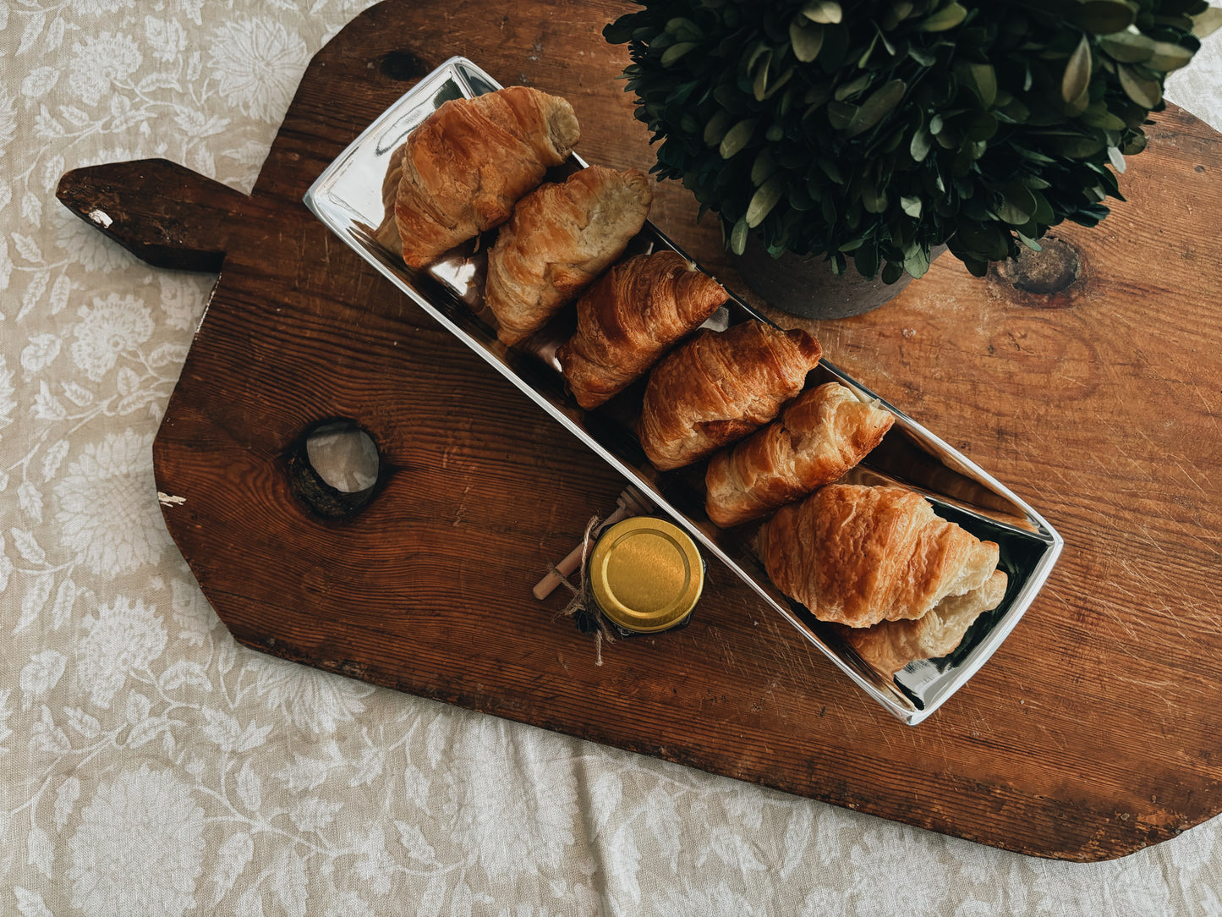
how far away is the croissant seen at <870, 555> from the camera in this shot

approximately 16 in

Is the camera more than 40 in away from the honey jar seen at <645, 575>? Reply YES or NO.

NO

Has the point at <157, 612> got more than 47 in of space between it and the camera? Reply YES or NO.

NO

